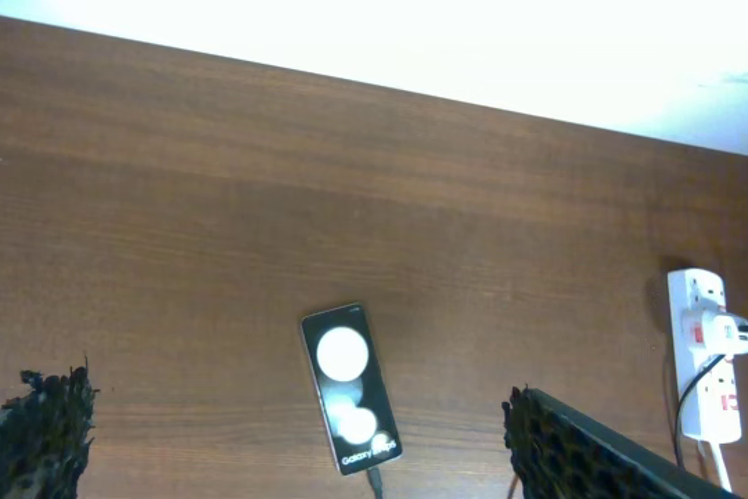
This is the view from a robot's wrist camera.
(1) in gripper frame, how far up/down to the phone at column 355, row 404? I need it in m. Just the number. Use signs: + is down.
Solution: 0.277
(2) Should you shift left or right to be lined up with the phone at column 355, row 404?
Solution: right
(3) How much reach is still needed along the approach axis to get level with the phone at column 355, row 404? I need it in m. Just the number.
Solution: 0.279
